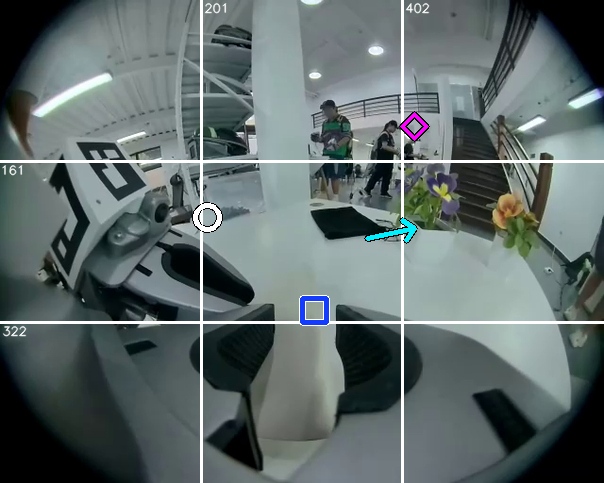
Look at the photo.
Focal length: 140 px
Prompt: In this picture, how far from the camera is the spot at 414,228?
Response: 18.7 centimeters

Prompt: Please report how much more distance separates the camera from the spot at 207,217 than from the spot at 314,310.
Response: 69.8 centimeters

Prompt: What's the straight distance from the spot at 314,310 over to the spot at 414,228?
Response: 18.8 centimeters

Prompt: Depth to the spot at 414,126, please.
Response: 338.3 centimeters

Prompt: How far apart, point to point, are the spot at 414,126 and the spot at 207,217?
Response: 622.5 centimeters

